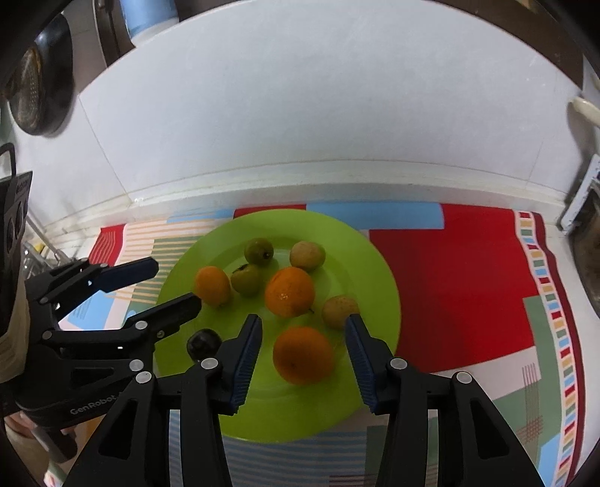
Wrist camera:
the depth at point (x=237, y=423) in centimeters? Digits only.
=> 13
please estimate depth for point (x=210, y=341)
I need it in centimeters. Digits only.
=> 16
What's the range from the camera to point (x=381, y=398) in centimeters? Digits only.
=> 7
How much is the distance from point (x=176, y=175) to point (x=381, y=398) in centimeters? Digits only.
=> 30
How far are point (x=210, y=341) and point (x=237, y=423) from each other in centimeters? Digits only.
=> 7
